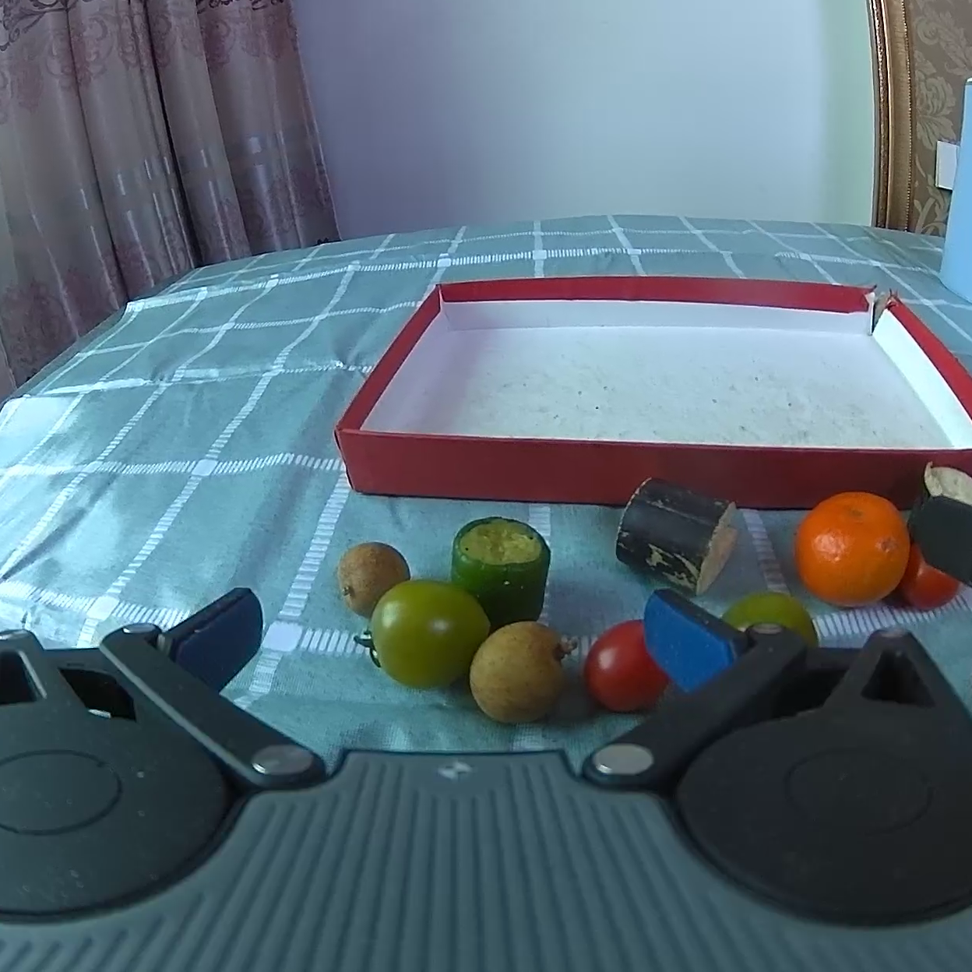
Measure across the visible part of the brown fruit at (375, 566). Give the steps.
True size ≈ 2.5 cm
Endpoints: (343, 599), (394, 548)
Size in the image = sqrt((394 - 343)^2 + (599 - 548)^2) = 72 px
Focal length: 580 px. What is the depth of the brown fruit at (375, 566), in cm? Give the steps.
Depth = focal length * true size / size in the image = 580 * 2.5 / 72 = 20.1 cm
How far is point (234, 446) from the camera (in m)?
0.316
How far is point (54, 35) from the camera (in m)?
0.581
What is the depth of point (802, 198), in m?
0.932
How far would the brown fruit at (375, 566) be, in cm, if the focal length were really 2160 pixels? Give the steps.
Depth = focal length * true size / size in the image = 2160 * 2.5 / 72 = 75.0 cm
